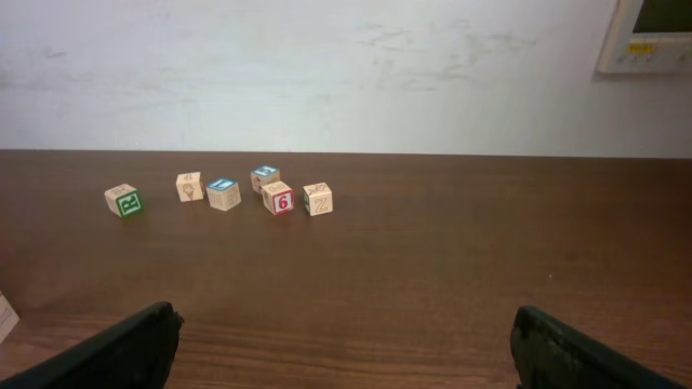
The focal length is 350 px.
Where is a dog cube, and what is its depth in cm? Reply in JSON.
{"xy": [123, 200], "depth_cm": 44.9}
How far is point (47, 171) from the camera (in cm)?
58.2
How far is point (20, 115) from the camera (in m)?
0.64
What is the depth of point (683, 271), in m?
0.35
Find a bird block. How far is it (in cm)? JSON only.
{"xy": [277, 192], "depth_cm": 44.7}
